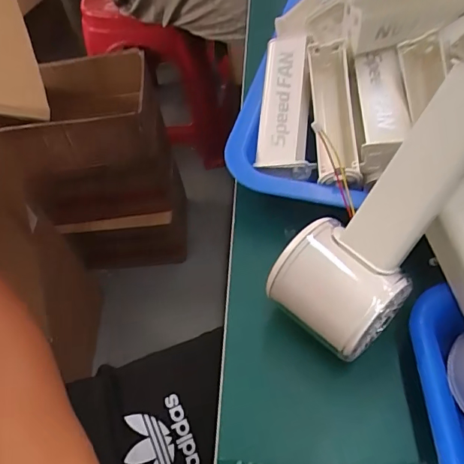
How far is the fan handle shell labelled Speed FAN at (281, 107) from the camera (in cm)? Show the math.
Opposite edges: (298, 35), (284, 173)
Physical size ≈ 9.6 cm
Size in the image = sqrt((298 - 284)^2 + (173 - 35)^2) = 139 px
Focal length ≈ 460 px
Depth = focal length * physical size / size in the image = 460 * 9.6 / 139 = 31.8 cm
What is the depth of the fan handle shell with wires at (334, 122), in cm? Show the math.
Opposite edges: (338, 41), (350, 184)
Physical size ≈ 9.6 cm
Size in the image = sqrt((350 - 338)^2 + (184 - 41)^2) = 144 px
Depth = focal length * physical size / size in the image = 460 * 9.6 / 144 = 30.7 cm
